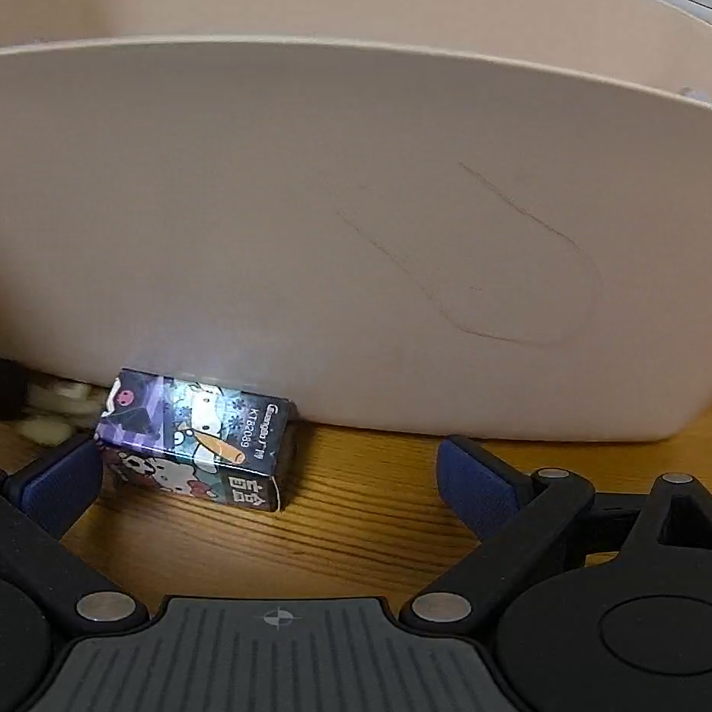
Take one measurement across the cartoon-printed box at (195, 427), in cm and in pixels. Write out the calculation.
True size ≈ 3.0 cm
Edge pixels: (183, 493), (204, 384)
Size in the image = √((204 - 183)² + (493 - 384)²) = 111 px
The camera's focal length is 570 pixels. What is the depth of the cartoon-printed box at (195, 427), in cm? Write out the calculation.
Distance from the camera = focal length · true size / size in the image = 570 · 3.0 / 111 = 15.4 cm
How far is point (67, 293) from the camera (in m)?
0.137
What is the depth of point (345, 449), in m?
0.163
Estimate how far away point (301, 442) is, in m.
0.165
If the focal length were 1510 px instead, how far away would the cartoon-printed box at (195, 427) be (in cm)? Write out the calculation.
Distance from the camera = focal length · true size / size in the image = 1510 · 3.0 / 111 = 40.8 cm
